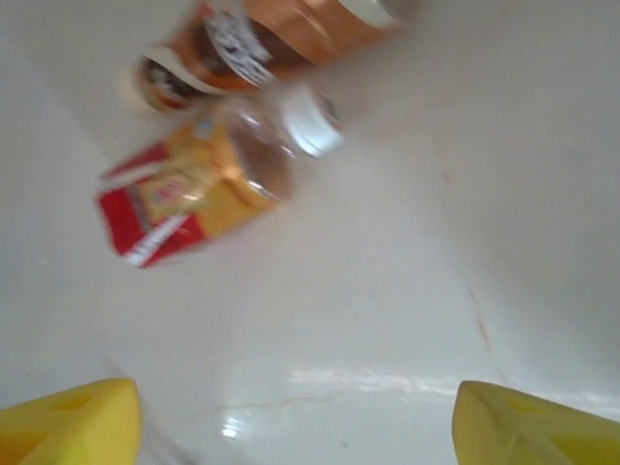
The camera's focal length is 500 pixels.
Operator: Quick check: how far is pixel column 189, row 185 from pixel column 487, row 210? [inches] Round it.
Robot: The distance is about 5 inches.
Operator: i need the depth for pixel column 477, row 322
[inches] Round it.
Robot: Estimated at 9 inches.
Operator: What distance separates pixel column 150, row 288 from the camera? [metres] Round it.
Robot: It's 0.32 metres away.
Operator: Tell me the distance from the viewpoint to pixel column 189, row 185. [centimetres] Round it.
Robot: 23 centimetres or so.
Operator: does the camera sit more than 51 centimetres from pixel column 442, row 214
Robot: no
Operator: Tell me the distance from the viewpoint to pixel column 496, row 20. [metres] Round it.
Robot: The depth is 0.22 metres.
